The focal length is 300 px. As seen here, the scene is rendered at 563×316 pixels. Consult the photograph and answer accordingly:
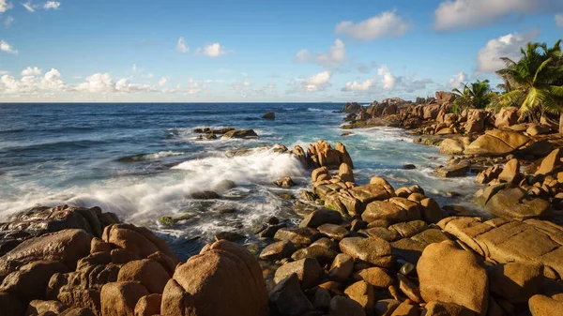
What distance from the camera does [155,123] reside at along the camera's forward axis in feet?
209

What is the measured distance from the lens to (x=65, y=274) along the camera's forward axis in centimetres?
640

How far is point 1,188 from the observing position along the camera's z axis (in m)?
17.4

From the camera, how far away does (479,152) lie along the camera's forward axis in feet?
83.1

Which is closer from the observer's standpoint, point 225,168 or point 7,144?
point 225,168

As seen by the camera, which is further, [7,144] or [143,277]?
[7,144]

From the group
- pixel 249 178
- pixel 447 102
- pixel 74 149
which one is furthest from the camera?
pixel 447 102

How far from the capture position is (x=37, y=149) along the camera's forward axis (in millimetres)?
30656

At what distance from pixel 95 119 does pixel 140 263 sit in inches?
2949

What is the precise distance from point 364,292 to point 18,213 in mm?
14971

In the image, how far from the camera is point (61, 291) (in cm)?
597

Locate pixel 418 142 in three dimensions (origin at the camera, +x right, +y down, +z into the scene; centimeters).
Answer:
(1603, -186, 3547)

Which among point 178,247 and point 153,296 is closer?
point 153,296

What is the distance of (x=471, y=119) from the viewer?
3875 cm

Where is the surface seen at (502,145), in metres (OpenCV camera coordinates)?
(18.05, -1.00, 24.84)

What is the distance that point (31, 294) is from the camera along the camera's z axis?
623cm

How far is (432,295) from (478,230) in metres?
4.42

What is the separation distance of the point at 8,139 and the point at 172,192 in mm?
34230

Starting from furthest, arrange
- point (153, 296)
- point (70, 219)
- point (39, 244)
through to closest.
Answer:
point (70, 219)
point (39, 244)
point (153, 296)

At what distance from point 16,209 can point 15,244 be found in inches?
282

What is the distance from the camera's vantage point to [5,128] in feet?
155

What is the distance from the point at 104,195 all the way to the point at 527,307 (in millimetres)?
17501

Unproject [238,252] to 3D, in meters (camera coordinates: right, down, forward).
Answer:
(-0.86, 1.92, 6.16)
